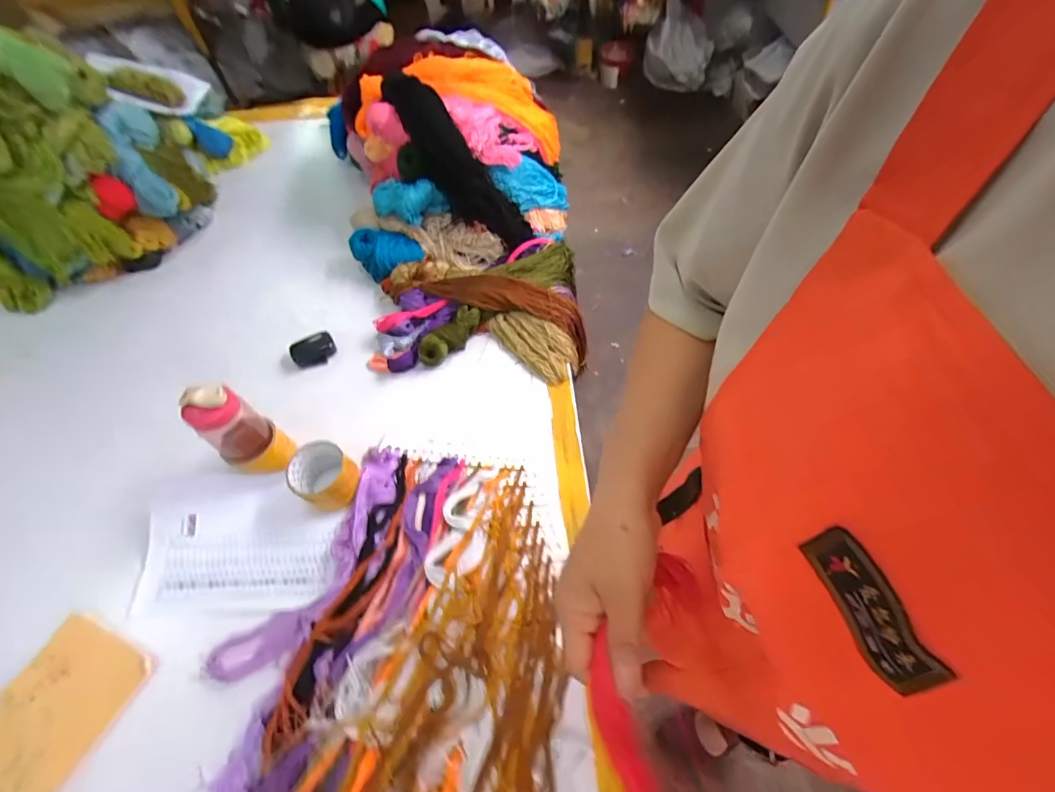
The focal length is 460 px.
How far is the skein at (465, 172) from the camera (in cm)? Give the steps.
Edge pixels: (389, 74), (513, 249)
Real size ≈ 41.9 cm
Size in the image = √((513 − 389)² + (249 − 74)²) = 214 px
Distance = focal length × real size / size in the image = 460 × 41.9 / 214 = 90.1 cm
